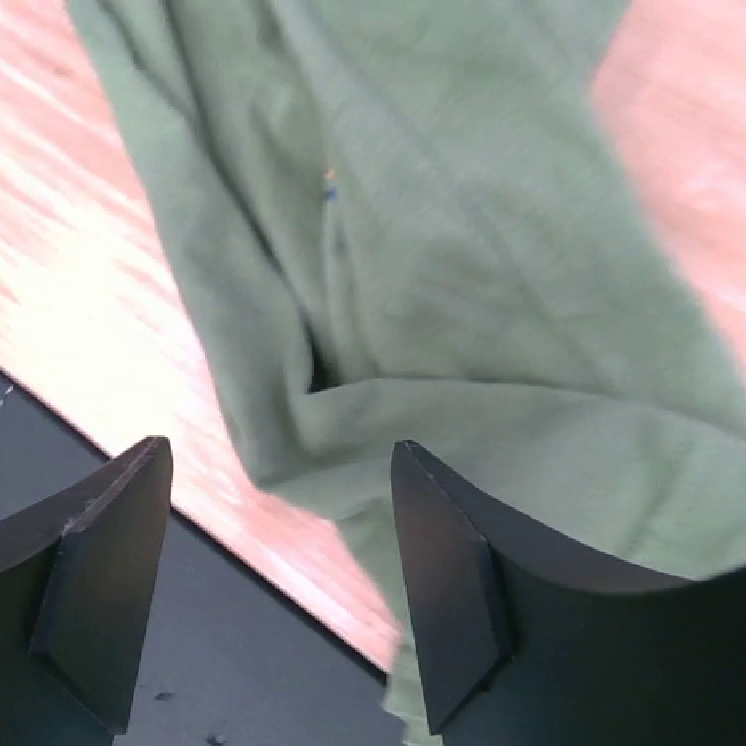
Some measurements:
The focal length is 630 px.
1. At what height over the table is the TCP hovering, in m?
0.074
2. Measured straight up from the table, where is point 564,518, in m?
0.000
